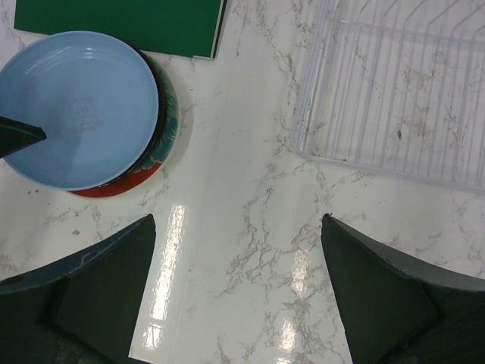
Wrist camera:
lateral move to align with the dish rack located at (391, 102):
right 20.6 cm
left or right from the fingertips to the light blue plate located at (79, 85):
left
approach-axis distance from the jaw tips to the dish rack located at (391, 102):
25.7 cm
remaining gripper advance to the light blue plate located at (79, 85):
26.1 cm
